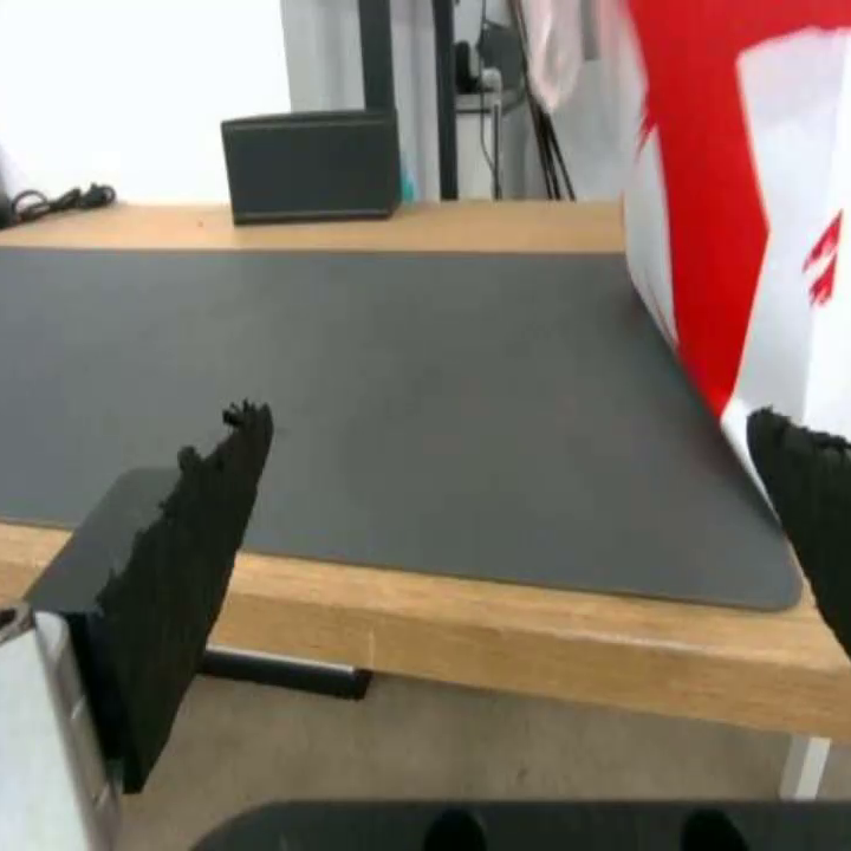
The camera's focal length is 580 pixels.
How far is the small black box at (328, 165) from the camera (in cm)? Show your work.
True size ≈ 21.0 cm
Endpoints: (227, 170), (399, 162)
Size in the image = √((399 − 227)² + (170 − 162)²) = 172 px
Depth = focal length × true size / size in the image = 580 × 21.0 / 172 = 70.8 cm
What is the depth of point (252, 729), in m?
1.192
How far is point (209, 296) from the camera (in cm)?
48.7
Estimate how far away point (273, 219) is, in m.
0.725
